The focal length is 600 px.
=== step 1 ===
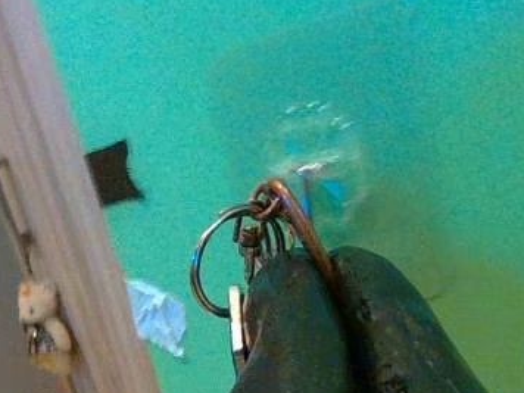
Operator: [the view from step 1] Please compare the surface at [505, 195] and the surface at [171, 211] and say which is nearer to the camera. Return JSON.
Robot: {"estimate": "surface at [505, 195]"}
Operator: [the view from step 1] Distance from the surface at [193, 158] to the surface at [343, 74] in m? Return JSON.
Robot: {"estimate_m": 0.057}
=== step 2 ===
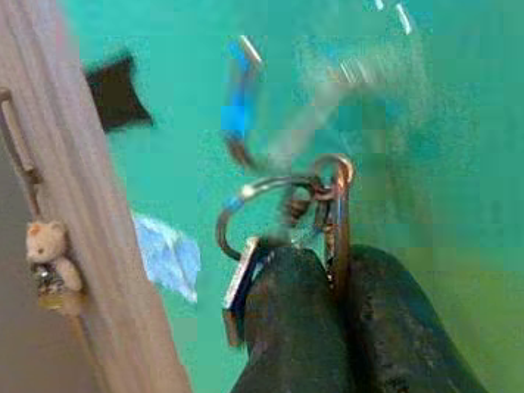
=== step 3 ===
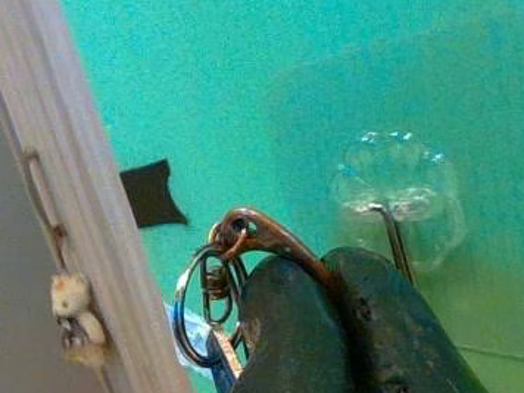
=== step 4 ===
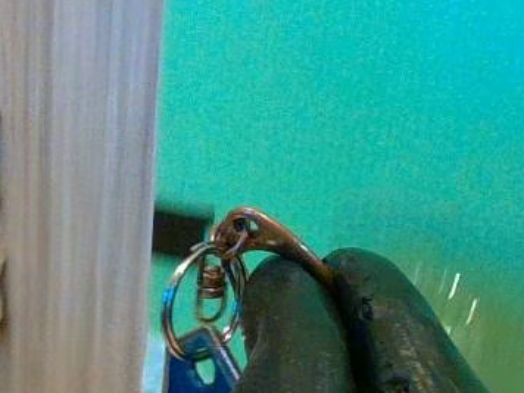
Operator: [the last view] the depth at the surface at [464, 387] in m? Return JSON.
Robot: {"estimate_m": 0.063}
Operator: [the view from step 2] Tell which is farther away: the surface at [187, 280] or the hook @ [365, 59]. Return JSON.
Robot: {"estimate": "surface at [187, 280]"}
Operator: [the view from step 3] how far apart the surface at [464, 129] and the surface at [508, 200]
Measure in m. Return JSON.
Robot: {"estimate_m": 0.015}
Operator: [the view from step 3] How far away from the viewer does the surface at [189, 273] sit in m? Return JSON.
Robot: {"estimate_m": 0.140}
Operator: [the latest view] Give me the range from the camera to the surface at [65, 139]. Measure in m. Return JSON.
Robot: {"estimate_m": 0.437}
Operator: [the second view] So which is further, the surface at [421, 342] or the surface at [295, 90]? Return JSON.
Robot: {"estimate": "surface at [295, 90]"}
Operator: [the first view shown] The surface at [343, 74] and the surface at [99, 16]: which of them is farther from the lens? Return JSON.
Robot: {"estimate": "surface at [99, 16]"}
